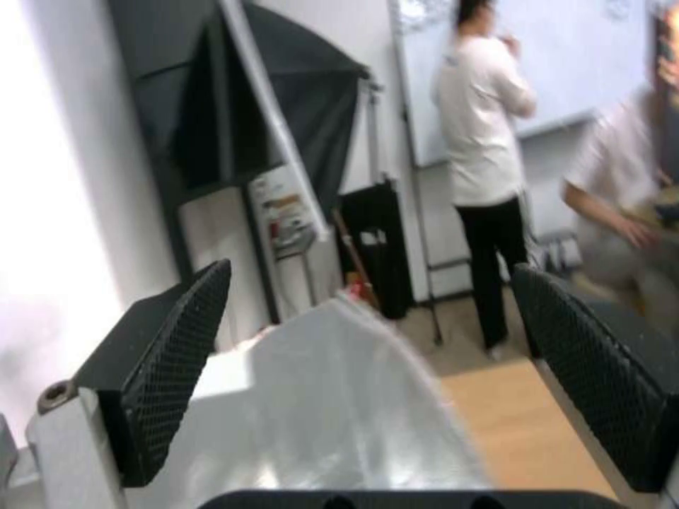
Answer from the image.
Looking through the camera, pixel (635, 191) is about 1.33 m away.
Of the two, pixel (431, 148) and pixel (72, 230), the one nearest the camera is pixel (72, 230).
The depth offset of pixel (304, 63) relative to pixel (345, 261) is -1.66 m.
